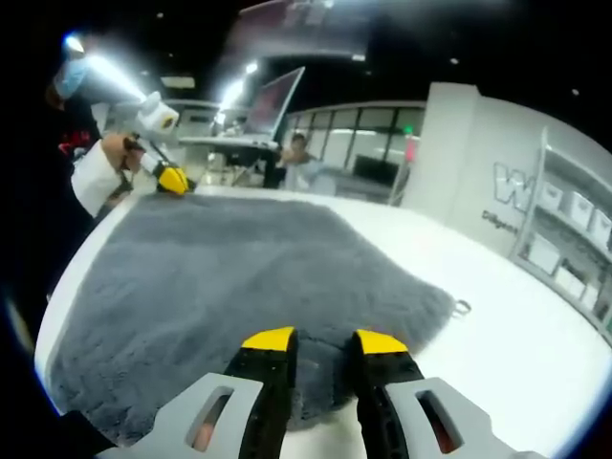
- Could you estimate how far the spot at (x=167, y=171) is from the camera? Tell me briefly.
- Depth: 27 centimeters.
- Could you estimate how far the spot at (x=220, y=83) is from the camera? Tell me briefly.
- Depth: 308 centimeters.
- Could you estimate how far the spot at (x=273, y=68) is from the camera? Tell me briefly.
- Depth: 310 centimeters.
